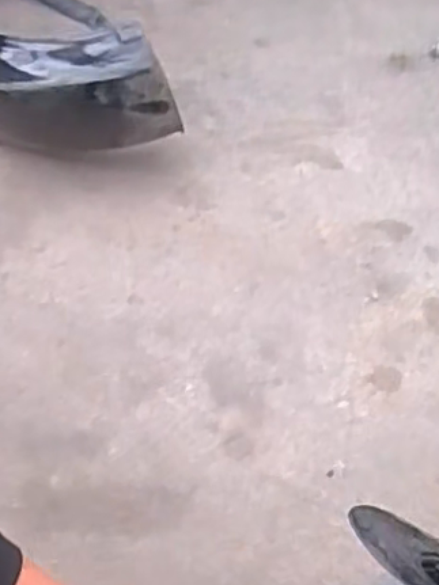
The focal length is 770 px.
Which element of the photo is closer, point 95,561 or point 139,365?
point 95,561

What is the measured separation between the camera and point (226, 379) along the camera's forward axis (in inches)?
24.95

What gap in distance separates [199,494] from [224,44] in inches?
18.92

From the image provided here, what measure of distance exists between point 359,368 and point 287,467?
0.355ft

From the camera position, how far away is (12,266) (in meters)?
0.67

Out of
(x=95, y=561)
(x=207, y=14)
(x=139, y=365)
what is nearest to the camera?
(x=95, y=561)

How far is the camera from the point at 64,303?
2.161ft

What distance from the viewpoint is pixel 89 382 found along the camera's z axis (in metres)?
0.62

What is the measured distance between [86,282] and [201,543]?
0.806ft

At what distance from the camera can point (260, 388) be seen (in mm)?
633

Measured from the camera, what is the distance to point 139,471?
1.925 feet

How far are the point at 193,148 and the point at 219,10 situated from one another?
0.655 feet

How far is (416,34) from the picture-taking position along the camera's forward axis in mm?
857

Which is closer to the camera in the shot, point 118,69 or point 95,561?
point 95,561

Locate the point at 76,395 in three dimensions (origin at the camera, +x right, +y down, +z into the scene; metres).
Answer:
(-0.117, 0.085, 0.615)

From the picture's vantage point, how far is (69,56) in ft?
2.15

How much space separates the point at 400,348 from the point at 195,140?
0.904 ft

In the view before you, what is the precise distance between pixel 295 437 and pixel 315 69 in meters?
0.40

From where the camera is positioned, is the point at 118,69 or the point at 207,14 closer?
the point at 118,69

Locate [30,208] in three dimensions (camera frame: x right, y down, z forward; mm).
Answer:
(-173, -74, 706)

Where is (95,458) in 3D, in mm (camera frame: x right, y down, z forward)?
(-98, 132, 589)

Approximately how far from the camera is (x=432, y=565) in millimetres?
452

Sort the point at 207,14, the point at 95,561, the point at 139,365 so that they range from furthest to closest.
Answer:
the point at 207,14, the point at 139,365, the point at 95,561
